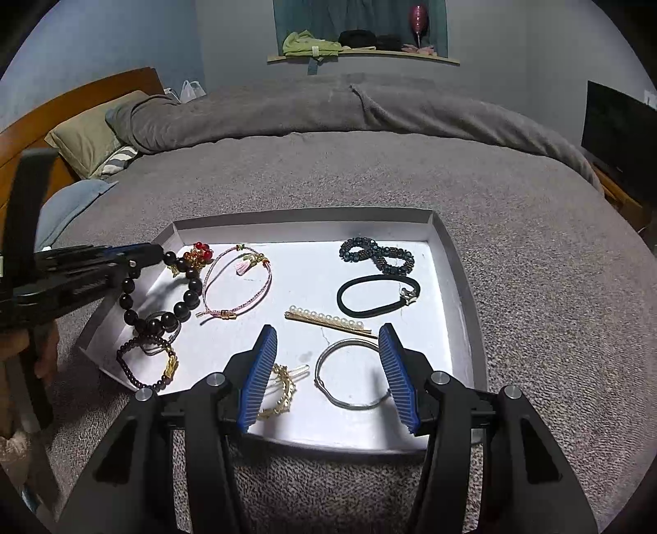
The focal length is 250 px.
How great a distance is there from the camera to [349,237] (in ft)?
0.782

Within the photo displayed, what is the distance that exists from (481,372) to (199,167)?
2.044 ft

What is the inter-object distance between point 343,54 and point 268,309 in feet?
7.339

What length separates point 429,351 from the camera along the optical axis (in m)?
0.148

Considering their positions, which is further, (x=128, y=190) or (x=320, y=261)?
(x=128, y=190)

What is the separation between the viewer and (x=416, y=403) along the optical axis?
2.65 inches

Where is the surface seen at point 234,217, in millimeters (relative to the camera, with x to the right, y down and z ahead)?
(-95, -54, 248)

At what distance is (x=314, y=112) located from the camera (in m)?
0.588

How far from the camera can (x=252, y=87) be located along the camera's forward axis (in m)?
0.994

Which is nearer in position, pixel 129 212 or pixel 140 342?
pixel 140 342

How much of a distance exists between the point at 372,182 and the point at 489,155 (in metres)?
0.332

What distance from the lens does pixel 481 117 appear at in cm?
48.1

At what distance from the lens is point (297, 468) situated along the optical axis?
10.3 cm

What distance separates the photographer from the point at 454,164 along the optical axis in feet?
1.261

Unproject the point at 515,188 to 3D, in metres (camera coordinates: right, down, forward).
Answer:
(0.314, -0.133, 0.314)

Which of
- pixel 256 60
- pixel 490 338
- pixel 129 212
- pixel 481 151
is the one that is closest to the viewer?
pixel 490 338

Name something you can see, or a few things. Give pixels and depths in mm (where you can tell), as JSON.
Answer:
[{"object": "silver bangle", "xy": [352, 374]}, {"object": "tray", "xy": [451, 263], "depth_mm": 170}, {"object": "dark teal beaded band", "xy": [378, 253]}, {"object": "black hair tie", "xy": [378, 296]}, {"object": "grey blanket", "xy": [369, 173], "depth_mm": 366}, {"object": "pink cord bracelet", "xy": [238, 283]}]

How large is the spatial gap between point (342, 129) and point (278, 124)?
18.3 centimetres
